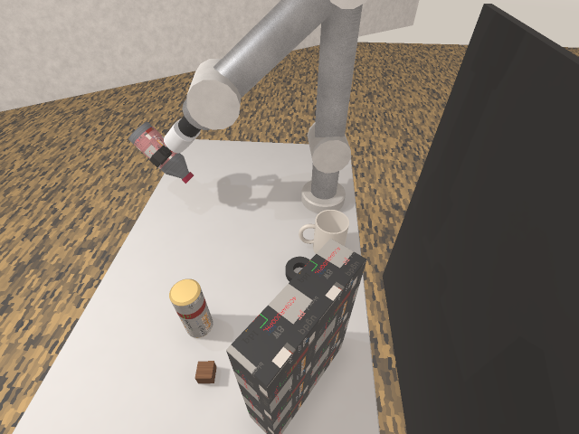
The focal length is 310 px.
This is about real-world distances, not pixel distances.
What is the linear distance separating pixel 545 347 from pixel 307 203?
1.860ft

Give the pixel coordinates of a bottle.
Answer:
(152,143)

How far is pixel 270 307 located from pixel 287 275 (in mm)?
349

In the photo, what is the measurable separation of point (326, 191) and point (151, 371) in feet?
1.829

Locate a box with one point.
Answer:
(296, 336)

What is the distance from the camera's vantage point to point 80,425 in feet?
1.683

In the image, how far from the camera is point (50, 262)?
5.612ft

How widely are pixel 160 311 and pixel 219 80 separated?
0.473 m

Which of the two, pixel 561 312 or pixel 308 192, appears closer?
pixel 561 312

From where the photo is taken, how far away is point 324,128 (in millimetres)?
703

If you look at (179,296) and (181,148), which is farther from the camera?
(181,148)

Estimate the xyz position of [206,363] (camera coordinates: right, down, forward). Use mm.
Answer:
(-146, 260, 553)

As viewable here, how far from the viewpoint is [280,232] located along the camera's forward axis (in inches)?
31.90

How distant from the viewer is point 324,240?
0.705 meters

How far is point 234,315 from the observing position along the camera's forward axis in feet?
2.131

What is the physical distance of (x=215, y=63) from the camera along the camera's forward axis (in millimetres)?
573

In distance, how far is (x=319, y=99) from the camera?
2.195 feet

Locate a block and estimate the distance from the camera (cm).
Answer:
[205,372], 54.4 cm

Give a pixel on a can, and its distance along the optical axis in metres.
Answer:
[191, 307], 0.533 metres

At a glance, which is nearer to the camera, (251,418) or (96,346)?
(251,418)

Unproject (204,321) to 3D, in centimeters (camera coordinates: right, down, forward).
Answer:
(-16.0, 19.5, 58.4)
